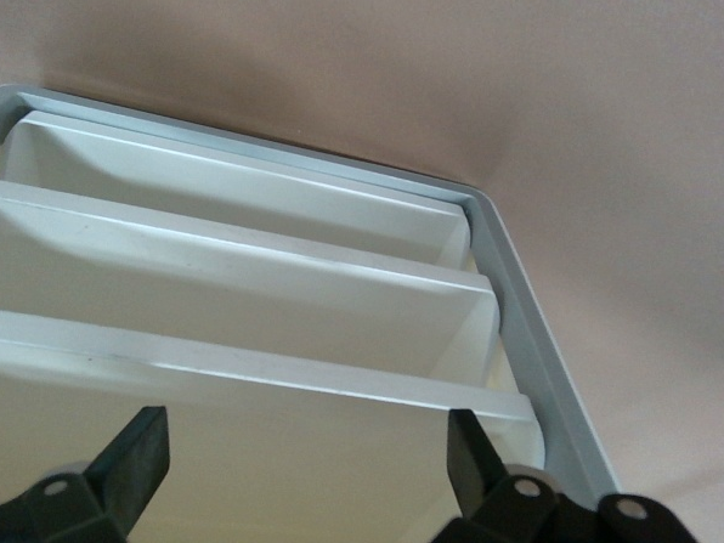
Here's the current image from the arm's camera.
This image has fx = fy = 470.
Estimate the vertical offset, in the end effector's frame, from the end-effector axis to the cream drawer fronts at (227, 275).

up 48 mm

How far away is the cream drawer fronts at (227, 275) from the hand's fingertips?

around 91 mm

